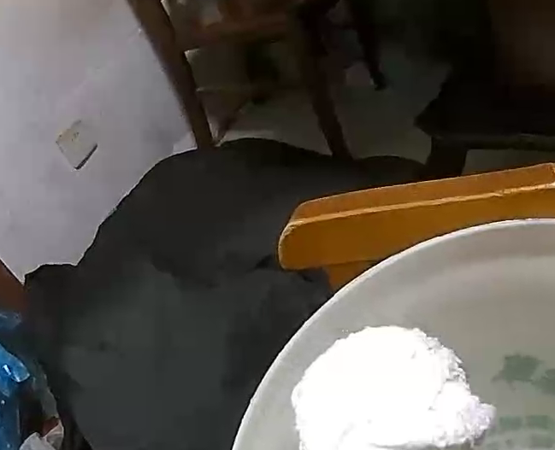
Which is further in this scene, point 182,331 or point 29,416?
point 29,416

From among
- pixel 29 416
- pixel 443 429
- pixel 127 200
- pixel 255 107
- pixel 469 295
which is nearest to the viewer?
pixel 443 429

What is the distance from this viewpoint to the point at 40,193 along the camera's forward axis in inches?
43.25

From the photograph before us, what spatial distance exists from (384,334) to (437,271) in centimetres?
12.8

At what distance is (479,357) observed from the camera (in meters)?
0.28

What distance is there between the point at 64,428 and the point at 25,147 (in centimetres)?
58.8

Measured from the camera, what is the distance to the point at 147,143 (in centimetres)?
139.1

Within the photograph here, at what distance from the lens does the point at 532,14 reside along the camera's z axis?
84.5 centimetres

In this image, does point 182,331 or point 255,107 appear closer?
point 182,331

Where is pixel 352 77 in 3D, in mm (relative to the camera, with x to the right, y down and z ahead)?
(213, -469, 1600)

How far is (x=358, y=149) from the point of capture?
131.3 cm

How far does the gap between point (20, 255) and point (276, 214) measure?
22.50 inches

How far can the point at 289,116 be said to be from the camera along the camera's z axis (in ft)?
5.14

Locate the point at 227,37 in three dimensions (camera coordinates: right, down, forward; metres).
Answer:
(-0.138, -0.461, 1.227)

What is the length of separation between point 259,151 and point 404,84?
54.0cm

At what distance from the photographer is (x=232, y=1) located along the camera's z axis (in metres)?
1.46

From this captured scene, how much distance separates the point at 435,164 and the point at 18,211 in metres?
0.87

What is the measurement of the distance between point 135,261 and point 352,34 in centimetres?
95.6

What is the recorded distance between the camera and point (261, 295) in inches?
31.20

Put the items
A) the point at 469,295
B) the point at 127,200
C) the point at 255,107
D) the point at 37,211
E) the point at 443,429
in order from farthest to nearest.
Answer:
1. the point at 255,107
2. the point at 127,200
3. the point at 37,211
4. the point at 469,295
5. the point at 443,429

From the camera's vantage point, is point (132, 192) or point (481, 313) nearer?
point (481, 313)

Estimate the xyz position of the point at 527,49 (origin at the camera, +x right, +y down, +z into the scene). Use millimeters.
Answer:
(452, -369, 908)

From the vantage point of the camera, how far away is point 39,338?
2.947 ft
